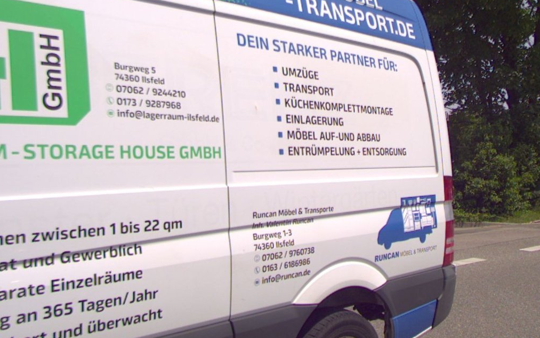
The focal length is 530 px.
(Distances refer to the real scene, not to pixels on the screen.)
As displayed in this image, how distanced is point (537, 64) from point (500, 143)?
9.41 feet

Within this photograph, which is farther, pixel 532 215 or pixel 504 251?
pixel 532 215

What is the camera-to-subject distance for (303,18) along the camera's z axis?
9.24 ft

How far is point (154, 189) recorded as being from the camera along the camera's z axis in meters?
2.19

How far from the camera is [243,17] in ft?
8.46

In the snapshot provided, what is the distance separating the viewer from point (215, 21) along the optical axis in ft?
8.04

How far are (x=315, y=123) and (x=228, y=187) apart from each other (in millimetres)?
640

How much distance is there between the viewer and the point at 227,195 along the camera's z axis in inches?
94.5

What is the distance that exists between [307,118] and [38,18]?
1.35 m

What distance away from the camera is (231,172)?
2461 mm

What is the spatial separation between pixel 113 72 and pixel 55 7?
31 centimetres

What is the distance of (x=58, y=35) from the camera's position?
80.2 inches

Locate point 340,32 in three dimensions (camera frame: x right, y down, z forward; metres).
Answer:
(0.40, -0.74, 2.97)

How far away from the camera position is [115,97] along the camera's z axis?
6.92 ft

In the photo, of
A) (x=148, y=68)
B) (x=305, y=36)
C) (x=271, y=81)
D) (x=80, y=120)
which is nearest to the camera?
(x=80, y=120)

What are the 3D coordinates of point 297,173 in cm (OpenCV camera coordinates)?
(14, 2, 268)

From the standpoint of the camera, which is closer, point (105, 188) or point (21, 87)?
point (21, 87)

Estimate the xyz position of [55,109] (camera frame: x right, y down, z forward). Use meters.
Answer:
(-0.79, -0.21, 2.00)

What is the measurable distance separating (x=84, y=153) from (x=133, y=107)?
0.88ft

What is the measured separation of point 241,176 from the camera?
2.45 meters

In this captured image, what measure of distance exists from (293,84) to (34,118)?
50.2 inches

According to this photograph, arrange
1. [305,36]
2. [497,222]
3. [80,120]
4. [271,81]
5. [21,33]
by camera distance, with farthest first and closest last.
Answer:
[497,222], [305,36], [271,81], [80,120], [21,33]

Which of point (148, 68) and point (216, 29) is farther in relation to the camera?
point (216, 29)
